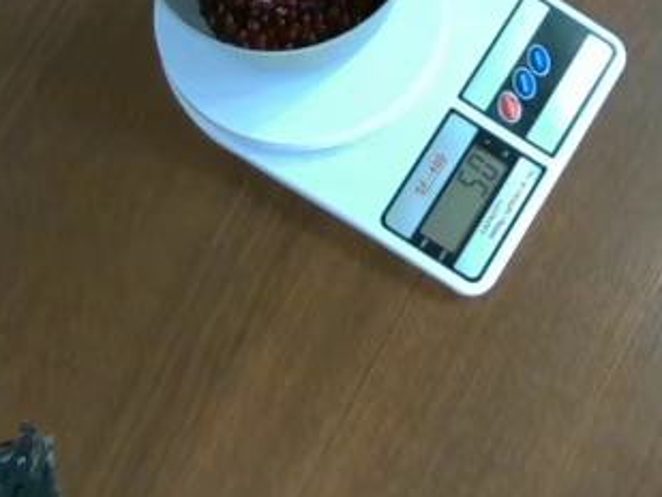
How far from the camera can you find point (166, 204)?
0.37 meters

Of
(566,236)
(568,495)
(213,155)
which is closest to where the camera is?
(568,495)

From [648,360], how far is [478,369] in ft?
0.27

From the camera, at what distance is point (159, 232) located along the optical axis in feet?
1.20

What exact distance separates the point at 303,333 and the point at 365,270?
0.04m

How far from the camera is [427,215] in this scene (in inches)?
12.99

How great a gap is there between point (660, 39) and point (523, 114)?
0.305ft

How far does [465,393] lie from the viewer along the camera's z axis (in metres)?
0.33

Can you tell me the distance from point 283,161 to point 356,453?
144 millimetres

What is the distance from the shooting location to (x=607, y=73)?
337 mm

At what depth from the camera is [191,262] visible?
361 mm

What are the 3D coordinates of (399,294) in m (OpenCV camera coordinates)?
(0.035, 0.023, 0.345)

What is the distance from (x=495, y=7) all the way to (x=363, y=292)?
158mm

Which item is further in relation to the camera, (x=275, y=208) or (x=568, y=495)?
(x=275, y=208)

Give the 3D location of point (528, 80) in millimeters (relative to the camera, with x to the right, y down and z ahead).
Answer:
(98, -83, 337)

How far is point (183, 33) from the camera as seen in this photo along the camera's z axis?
34.0cm

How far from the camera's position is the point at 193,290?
35.8 cm

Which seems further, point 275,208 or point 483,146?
point 275,208

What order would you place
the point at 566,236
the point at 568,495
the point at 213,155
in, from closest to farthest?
1. the point at 568,495
2. the point at 566,236
3. the point at 213,155

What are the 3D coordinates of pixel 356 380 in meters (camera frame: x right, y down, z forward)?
(0.013, 0.064, 0.340)

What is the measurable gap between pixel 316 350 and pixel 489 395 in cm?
8.7

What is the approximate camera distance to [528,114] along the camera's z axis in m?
0.34
